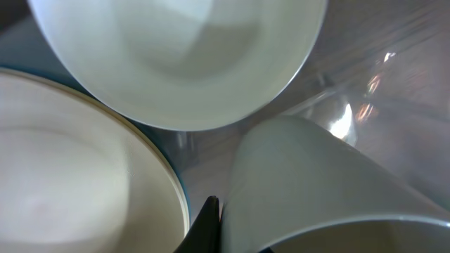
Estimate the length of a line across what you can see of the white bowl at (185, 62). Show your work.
Physical size ≈ 10.7 cm
Opposite edges: (65, 65), (301, 65)
Size in the image = 301 − 65 = 236 px
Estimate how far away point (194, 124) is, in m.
0.111
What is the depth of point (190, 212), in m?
0.228
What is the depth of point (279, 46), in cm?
12.1
